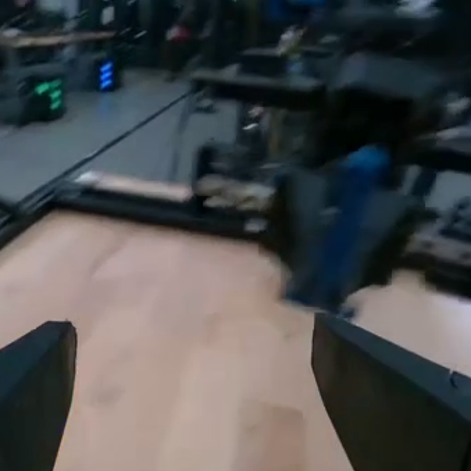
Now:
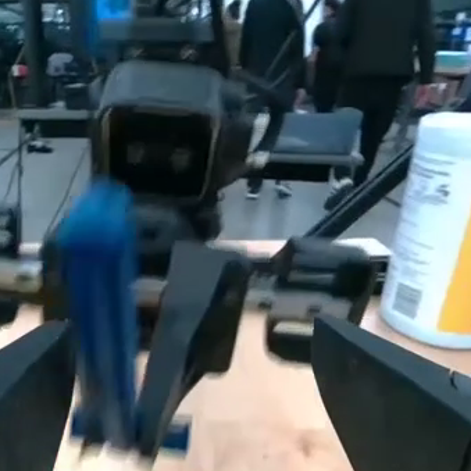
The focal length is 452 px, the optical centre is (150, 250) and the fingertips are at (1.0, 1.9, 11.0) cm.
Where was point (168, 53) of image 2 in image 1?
[389, 43]
